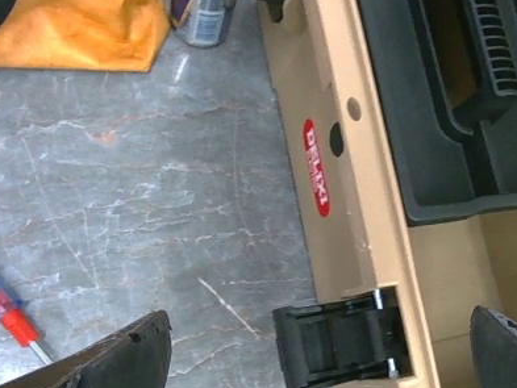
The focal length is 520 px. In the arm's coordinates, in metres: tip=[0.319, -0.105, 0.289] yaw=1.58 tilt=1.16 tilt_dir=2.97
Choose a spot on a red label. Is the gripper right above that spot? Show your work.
Red label: at (309, 134)
Where the gripper would land: (184, 370)
Gap right in the image ~ 0.073 m
Gap up in the image ~ 0.177 m
Image right, in the arm's axes = (cos(yaw), sin(yaw)) = (cos(1.58), sin(1.58)) = (-0.009, 1.000)
Image up, in the arm's axes = (-sin(yaw), cos(yaw)) = (-1.000, -0.009)
Move = gap right * image right + gap up * image up = 0.073 * (-0.009, 1.000) + 0.177 * (-1.000, -0.009) = (-0.178, 0.071) m
Goal = tip + move = (0.319, -0.105) + (-0.178, 0.071) = (0.141, -0.034) m
Length of the move = sqrt((-0.178)**2 + 0.071**2) = 0.192 m
Lined up (within 0.02 m)? 0.192 >= 0.02, so no
